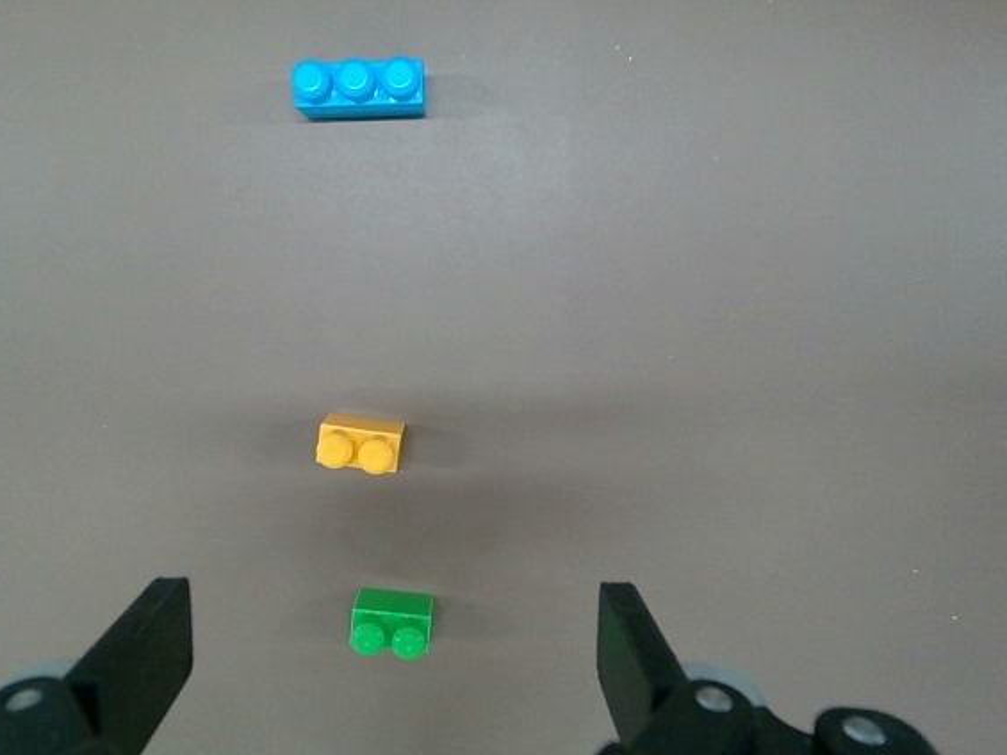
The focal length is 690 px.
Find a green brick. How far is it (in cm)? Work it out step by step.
Position in the image: (391, 620)
Endpoints: (351, 619), (431, 628)
Apparent size = √((431 − 351)² + (628 − 619)²) = 81 px
Physical size ≈ 6.3 cm
Distance = focal length × physical size ÷ apparent size = 690 × 6.3 ÷ 81 = 53.7 cm
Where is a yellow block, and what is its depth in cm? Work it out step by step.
Position in the image: (352, 442)
Endpoints: (320, 439), (399, 449)
Apparent size = √((399 − 320)² + (449 − 439)²) = 80 px
Physical size ≈ 6.0 cm
Distance = focal length × physical size ÷ apparent size = 690 × 6.0 ÷ 80 = 51.8 cm
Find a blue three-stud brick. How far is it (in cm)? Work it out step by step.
Position in the image: (355, 88)
Endpoints: (295, 91), (423, 86)
Apparent size = √((423 − 295)² + (91 − 86)²) = 128 px
Physical size ≈ 9.2 cm
Distance = focal length × physical size ÷ apparent size = 690 × 9.2 ÷ 128 = 49.6 cm
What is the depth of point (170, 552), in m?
0.579
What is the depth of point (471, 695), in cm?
58.9
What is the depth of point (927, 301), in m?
0.546
